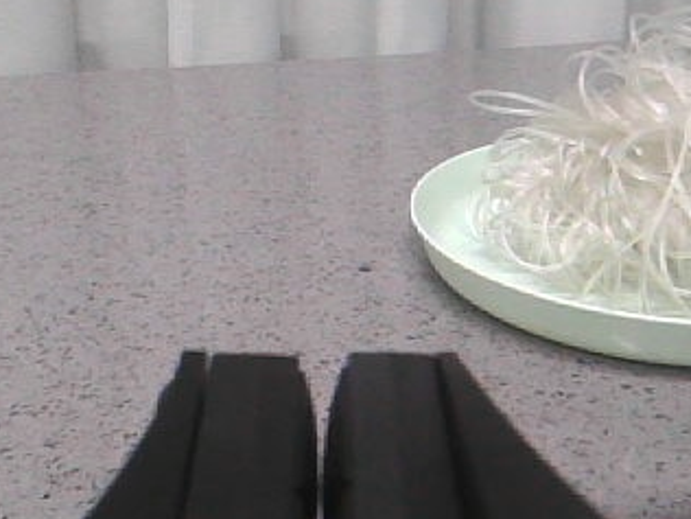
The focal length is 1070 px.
Give me the depth of the spot at (211,1). (in centimeters) Round it. Answer: 69 cm.
The spot at (95,204) is how far from the camera? (in centimeters) Round it. Answer: 47 cm.
Give me the range from the camera to the spot at (416,292). (in centimeters) Round it. Answer: 38 cm.
Check whether the distance from the camera to the spot at (127,342) exceeds 20 cm. Answer: Yes.
The spot at (379,399) — depth? (in centimeters) Round it. Answer: 11 cm.
Has the spot at (598,204) got more than 70 cm of space between it and the camera? Answer: No.
